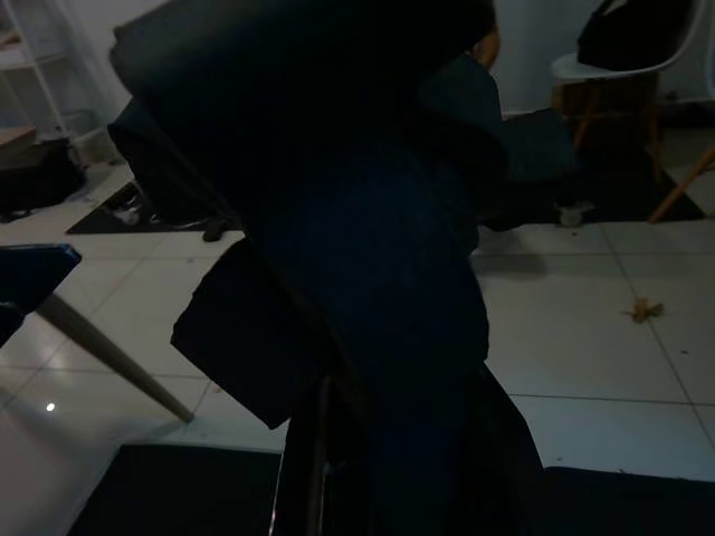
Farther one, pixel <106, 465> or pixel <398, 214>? pixel <106, 465>
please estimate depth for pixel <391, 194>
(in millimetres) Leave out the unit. 62
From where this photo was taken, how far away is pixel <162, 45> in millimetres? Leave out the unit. 55
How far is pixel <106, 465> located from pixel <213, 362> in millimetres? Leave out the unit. 1155
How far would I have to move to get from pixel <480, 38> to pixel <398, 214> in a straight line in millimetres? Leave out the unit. 26
